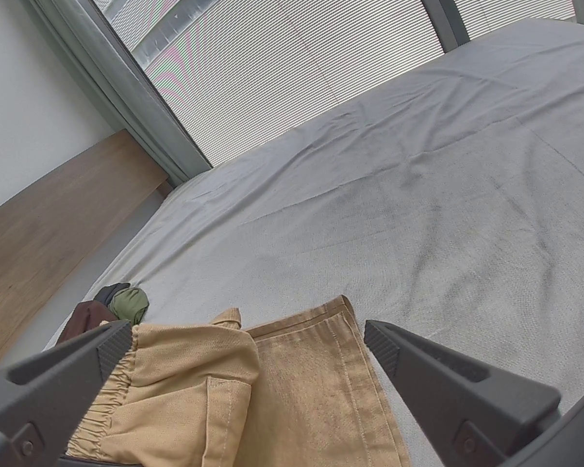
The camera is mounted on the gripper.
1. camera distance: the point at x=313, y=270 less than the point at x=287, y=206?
Yes
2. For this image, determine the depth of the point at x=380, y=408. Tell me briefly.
189mm, roughly.
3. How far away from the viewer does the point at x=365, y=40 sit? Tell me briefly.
That's 890mm.
